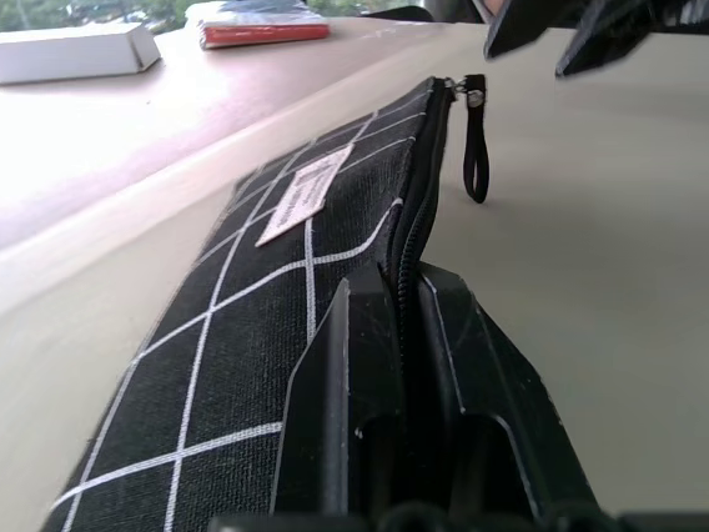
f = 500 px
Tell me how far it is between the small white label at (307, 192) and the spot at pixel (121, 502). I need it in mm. Best guess: 97 mm.
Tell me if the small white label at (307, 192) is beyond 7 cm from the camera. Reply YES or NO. YES
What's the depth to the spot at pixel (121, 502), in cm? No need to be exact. Looks like 10 cm.
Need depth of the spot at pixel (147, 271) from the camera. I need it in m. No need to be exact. 0.20 m from the camera.
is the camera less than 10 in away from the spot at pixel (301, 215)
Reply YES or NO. YES
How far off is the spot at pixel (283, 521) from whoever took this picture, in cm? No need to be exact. I'd say 5 cm.
